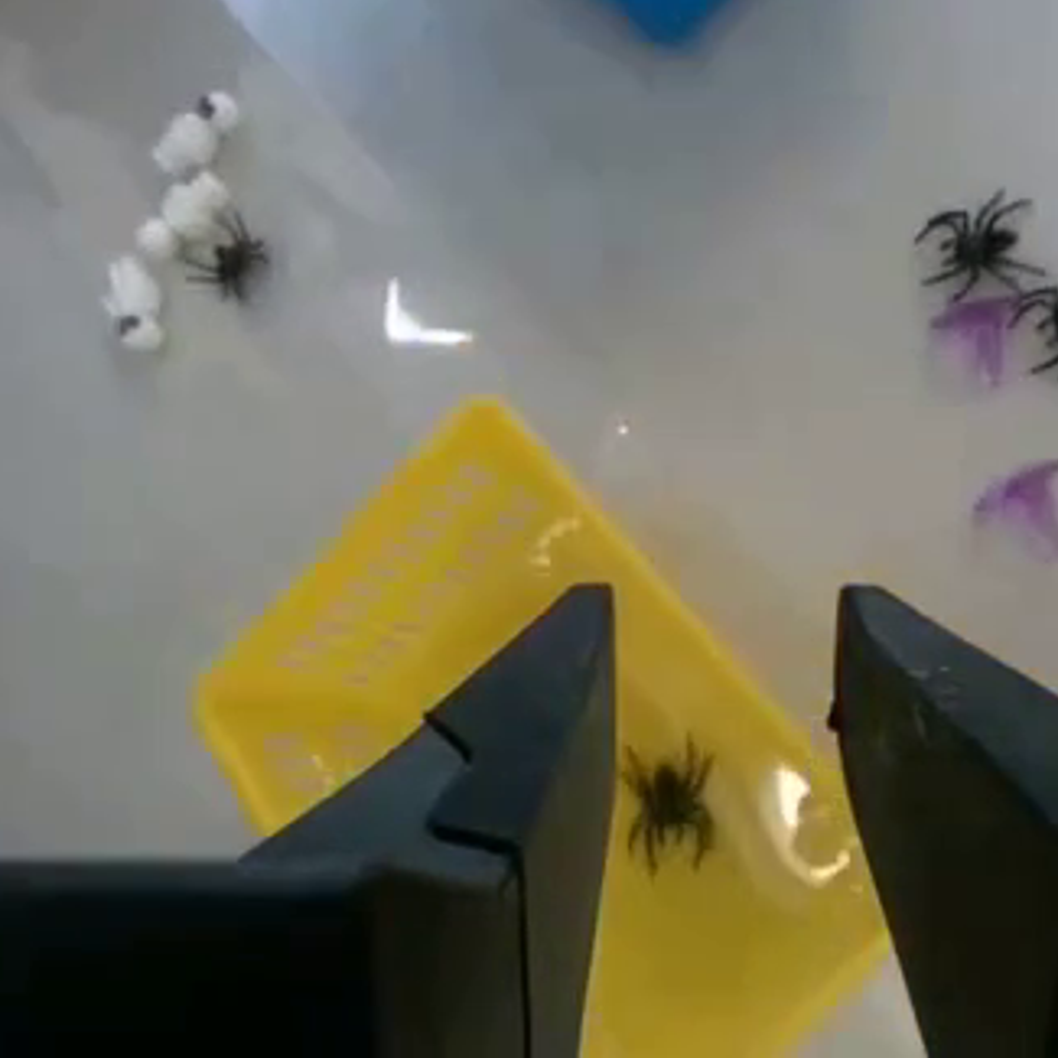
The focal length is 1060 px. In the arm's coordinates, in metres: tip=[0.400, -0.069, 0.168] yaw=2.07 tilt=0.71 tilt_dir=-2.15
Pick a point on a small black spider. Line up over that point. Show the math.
Small black spider: at (672, 815)
Where the gripper would land: (950, 706)
Gap right in the picture ≈ -0.071 m
Gap up in the picture ≈ -0.027 m
Picture right, in the arm's axes = (cos(yaw), sin(yaw)) = (cos(2.07), sin(2.07)) = (-0.479, 0.878)
Picture up, in the arm's axes = (-sin(yaw), cos(yaw)) = (-0.878, -0.479)
Move = gap right × picture right + gap up × picture up = -0.071 × (-0.479, 0.878) + (-0.027) × (-0.878, -0.479) = (0.058, -0.049) m
New position = tip + move = (0.400, -0.069) + (0.058, -0.049) = (0.458, -0.118) m
Length of the move = √(0.058² + (-0.049)²) = 0.076 m
Already lined up (within 0.02 m)? 0.076 ≥ 0.02, so no
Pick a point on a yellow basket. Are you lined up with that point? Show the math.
Yellow basket: at (743, 939)
Where the gripper would land: (950, 706)
Gap right in the picture ≈ -0.052 m
Gap up in the picture ≈ -0.056 m
Picture right, in the arm's axes = (cos(yaw), sin(yaw)) = (cos(2.07), sin(2.07)) = (-0.479, 0.878)
Picture up, in the arm's axes = (-sin(yaw), cos(yaw)) = (-0.878, -0.479)
Move = gap right × picture right + gap up × picture up = -0.052 × (-0.479, 0.878) + (-0.056) × (-0.878, -0.479) = (0.074, -0.019) m
New position = tip + move = (0.400, -0.069) + (0.074, -0.019) = (0.474, -0.088) m
Length of the move = √(0.074² + (-0.019)²) = 0.076 m
Lined up (within 0.02 m)? 0.076 ≥ 0.02, so no
